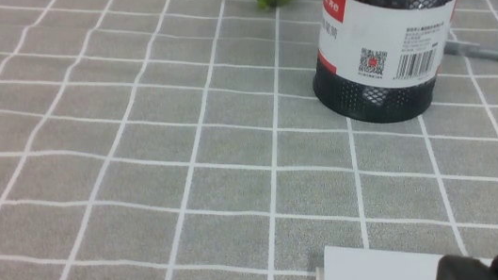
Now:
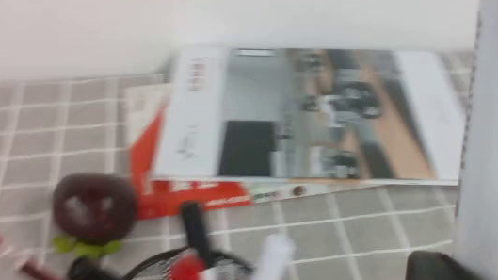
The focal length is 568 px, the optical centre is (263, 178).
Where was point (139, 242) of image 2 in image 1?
[305, 3]
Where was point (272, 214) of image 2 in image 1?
hidden
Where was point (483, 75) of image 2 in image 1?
out of view
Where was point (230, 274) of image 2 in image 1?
out of view
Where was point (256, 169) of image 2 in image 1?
out of view
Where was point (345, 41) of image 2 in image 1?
out of view
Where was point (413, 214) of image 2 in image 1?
out of view
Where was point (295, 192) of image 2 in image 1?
out of view
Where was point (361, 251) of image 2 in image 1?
out of view
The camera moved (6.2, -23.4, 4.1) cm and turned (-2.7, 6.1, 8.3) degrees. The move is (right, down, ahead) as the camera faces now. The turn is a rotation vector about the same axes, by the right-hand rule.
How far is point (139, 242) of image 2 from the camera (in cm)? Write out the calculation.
In image 1: (305, 3)
Lens distortion: small
Corrected for the turn = (305, 3) rotated by (2.7, -6.1, -8.3) degrees = (217, -27)
Shift in y = -27 - 242 = -269 px
Pixels from centre = -27 - 178 = -205 px
Depth = (focal length × move down - pixels from centre × move ahead) / shift = (568 × (-23.4) - (-205) × 4.1) / (-269) = (-13291.2 - (-840.5)) / (-269) = -12450.7 / (-269) = 46.3 cm
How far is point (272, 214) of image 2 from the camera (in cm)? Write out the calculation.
In image 1: hidden, so can't triangulate
Depth by eye ≈ 48.8 cm
